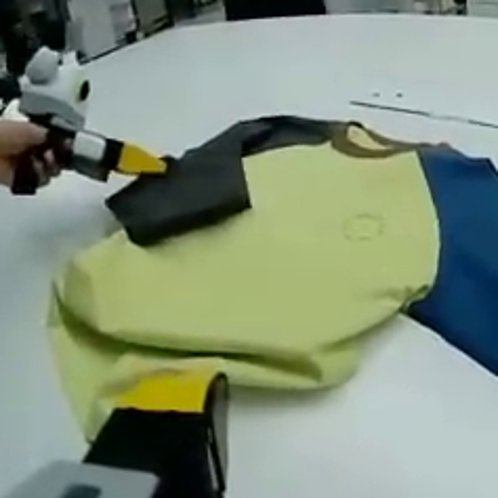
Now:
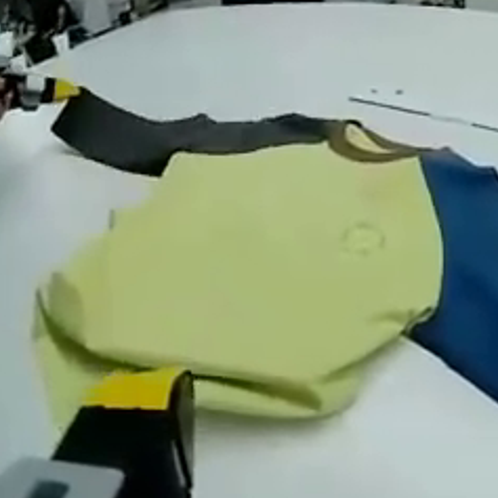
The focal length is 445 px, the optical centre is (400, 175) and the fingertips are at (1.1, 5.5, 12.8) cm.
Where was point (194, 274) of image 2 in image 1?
[203, 261]
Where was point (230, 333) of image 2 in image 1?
[235, 311]
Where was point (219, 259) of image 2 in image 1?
[227, 248]
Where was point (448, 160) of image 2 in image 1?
[445, 154]
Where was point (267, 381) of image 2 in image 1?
[269, 353]
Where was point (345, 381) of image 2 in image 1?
[345, 353]
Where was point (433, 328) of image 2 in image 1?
[430, 305]
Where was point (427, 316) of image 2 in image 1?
[424, 294]
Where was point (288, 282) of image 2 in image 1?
[292, 267]
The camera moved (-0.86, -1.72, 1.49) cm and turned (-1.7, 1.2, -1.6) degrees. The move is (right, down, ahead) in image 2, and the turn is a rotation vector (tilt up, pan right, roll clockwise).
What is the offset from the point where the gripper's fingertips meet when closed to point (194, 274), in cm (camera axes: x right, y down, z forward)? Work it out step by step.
In image 1: (203, 261)
Lens distortion: significant, but it mostly cancels in the depth
Corrected for the turn = (203, 261) rotated by (1.7, -1.2, 1.6) degrees = (191, 242)
Parallax in y = 242 - 274 = -32 px
Pixels from centre = 242 - 175 = 67 px
Depth = (focal length × move down - pixels from centre × move ahead) / parallax = (445 × (-1.72) - 67 × 1.49) / (-32) = (-765.4 - 99.83) / (-32) = -865.23 / (-32) = 27.0 cm
Right of the camera ≈ -13.8 cm
Down from the camera ≈ 6.6 cm
Offset = (right, down, depth) - fingertips = (-13.8, 6.6, 27.0) - (1.1, 5.5, 12.8) = (-14.9, 1.1, 14.2) cm
If I closed now, would that point be between the fingertips? no
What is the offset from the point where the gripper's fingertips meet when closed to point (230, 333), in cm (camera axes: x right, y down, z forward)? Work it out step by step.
In image 1: (235, 311)
Lens distortion: too large to triangulate
Depth ≈ 22.4 cm
Right of the camera ≈ -9.5 cm
Down from the camera ≈ 8.8 cm
Offset = (right, down, depth) - fingertips = (-9.5, 8.8, 22.4) - (1.1, 5.5, 12.8) = (-10.6, 3.3, 9.6) cm
If I closed now, would that point be between the fingertips? no
